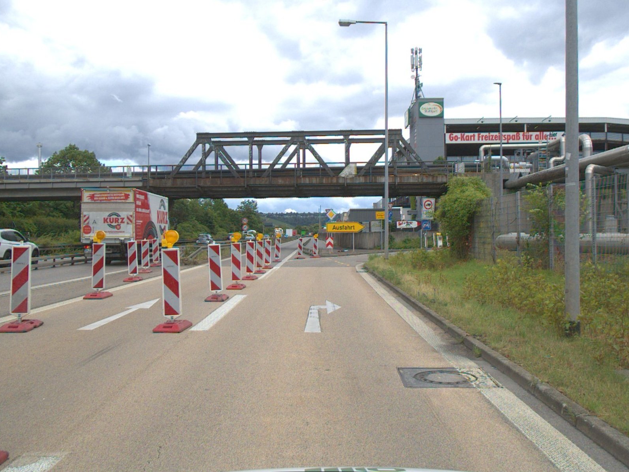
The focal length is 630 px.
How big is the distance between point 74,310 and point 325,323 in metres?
5.35

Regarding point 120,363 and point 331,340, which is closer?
point 120,363

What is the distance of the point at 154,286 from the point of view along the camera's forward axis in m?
18.8

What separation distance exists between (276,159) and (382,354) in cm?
5874

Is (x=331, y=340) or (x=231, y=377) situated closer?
(x=231, y=377)

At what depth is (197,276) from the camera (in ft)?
76.7

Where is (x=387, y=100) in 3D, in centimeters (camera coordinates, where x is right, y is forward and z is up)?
(350, 3045, 622)

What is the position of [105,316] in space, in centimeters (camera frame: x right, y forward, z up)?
(-392, 1195, -144)

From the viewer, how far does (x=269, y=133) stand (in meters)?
66.1

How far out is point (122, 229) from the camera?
97.1 feet

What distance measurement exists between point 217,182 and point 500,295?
5371 centimetres

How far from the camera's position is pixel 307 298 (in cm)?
1548

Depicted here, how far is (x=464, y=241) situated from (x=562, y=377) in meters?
20.9

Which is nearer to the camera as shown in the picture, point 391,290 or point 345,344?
point 345,344

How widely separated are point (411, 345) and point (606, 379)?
10.9 ft

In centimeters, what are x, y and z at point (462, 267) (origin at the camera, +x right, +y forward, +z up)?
(573, 2446, -116)

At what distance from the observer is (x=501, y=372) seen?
719 centimetres

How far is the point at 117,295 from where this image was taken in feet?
52.1

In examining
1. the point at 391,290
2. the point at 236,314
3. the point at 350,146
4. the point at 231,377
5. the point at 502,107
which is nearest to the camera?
the point at 231,377

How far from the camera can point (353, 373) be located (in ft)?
23.4

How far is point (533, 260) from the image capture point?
57.3ft

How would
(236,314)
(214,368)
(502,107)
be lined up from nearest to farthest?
(214,368) → (236,314) → (502,107)

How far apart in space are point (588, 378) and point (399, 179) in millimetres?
57198
